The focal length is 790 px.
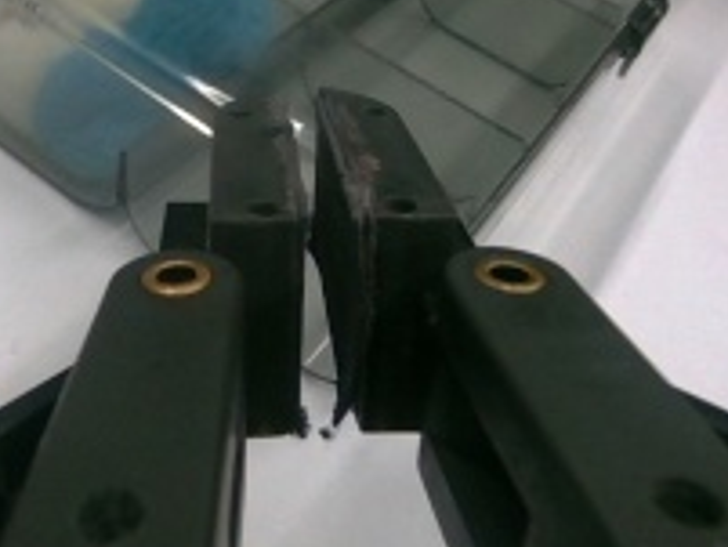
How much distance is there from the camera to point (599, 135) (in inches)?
8.70

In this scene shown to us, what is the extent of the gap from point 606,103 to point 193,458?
0.203m

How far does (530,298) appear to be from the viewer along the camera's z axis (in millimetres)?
76

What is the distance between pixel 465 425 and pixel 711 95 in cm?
20.2

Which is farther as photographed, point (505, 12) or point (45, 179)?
point (505, 12)

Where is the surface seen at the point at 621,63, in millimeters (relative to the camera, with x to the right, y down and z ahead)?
(76, -63, 243)

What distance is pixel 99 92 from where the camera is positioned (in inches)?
5.69

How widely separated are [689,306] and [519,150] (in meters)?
0.054

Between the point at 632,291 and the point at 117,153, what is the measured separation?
4.72 inches

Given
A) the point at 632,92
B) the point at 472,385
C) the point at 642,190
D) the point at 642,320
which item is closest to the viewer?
the point at 472,385

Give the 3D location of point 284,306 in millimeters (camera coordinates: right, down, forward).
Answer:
(-9, 3, 85)

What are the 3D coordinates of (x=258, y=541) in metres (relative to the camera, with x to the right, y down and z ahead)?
(-0.018, 0.044, 0.132)

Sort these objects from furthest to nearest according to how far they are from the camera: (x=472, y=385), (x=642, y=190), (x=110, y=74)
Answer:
(x=642, y=190), (x=110, y=74), (x=472, y=385)

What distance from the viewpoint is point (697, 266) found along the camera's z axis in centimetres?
20.2

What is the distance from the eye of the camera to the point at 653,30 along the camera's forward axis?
10.19 inches

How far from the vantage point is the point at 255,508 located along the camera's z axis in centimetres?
13.5

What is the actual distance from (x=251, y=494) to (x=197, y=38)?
0.087 metres

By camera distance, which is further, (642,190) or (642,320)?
(642,190)

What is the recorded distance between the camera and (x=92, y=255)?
154 millimetres

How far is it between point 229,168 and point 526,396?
44 mm

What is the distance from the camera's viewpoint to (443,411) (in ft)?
0.278

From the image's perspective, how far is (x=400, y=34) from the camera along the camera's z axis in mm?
224

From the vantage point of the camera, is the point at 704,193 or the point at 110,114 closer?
the point at 110,114
